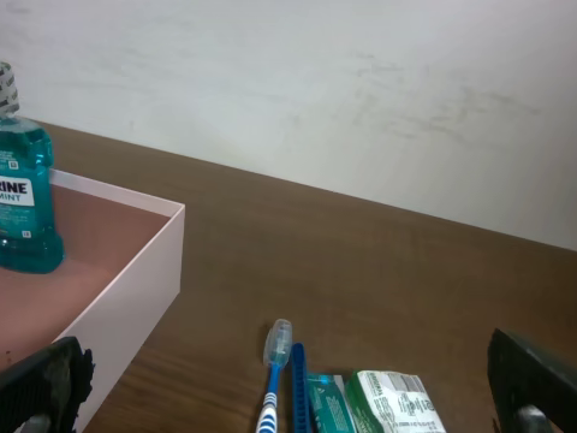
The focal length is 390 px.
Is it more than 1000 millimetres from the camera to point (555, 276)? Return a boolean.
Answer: False
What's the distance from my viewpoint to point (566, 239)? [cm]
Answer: 61.0 centimetres or so.
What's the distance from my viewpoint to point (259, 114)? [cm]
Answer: It's 59.7 centimetres away.
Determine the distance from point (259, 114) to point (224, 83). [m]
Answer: Close to 0.070 metres.
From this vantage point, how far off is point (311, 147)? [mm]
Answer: It's 607 millimetres away.
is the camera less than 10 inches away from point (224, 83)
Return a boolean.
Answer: False
